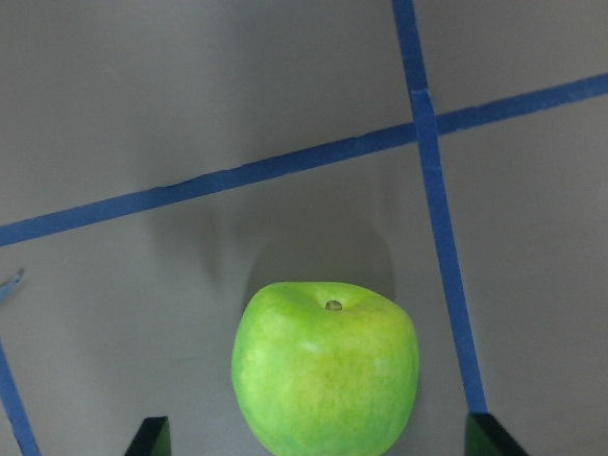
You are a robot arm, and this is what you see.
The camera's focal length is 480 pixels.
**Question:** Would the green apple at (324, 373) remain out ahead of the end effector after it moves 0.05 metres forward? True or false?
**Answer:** False

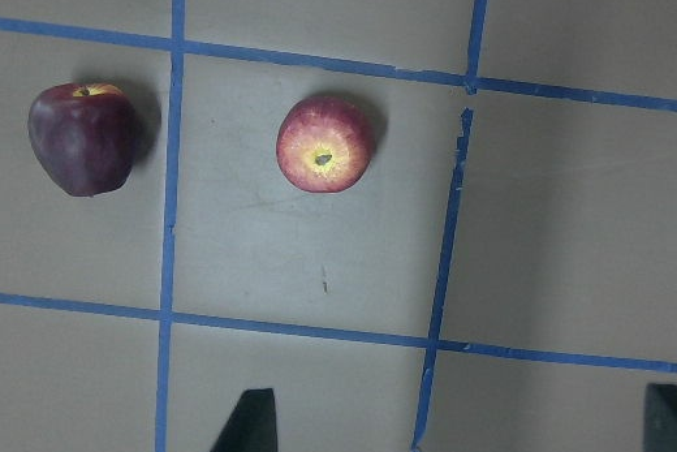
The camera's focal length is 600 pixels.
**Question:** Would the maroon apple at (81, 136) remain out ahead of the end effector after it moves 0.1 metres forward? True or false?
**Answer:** True

